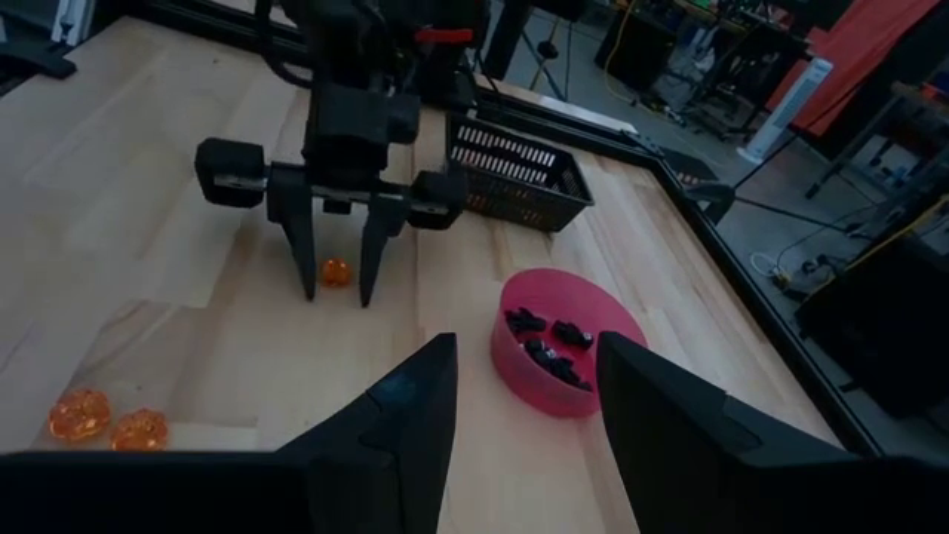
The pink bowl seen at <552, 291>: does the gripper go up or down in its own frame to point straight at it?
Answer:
Down
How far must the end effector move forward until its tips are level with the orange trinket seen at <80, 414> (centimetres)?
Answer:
9.7 centimetres
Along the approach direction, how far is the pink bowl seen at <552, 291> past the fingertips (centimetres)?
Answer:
26.9 centimetres
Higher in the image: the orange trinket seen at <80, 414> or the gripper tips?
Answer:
The gripper tips
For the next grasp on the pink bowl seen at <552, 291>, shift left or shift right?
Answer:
Right
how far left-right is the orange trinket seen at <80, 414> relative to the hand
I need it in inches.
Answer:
Left by 8.1 inches
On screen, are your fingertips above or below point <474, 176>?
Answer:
Below
